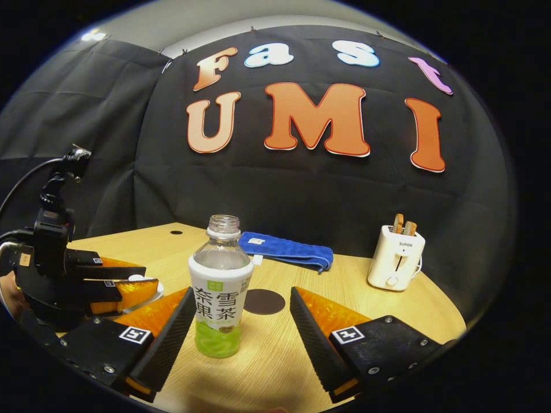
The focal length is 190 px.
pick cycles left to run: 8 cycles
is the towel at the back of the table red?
No, the towel is blue.

the depth at the spot at (x=264, y=301)? I need it in centimetres. Tell me briefly.
Looks like 30.7 cm.

So how far away from us is the spot at pixel (x=375, y=296) in this picture? I need it in centimetres. Tell me briefly.
I'd estimate 33.6 cm.

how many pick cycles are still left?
8 cycles

Which sits further from the lens, the spot at pixel (x=148, y=117) or the spot at pixel (x=221, y=176)? Tell me briefly.
The spot at pixel (x=148, y=117).

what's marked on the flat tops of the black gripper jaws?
black and white square tags

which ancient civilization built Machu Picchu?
the Inca

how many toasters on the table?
just one

I want to know how far the spot at pixel (x=374, y=143) is from the camera. I need it in centimetres. Tell me briefly.
Estimated at 47.2 cm.

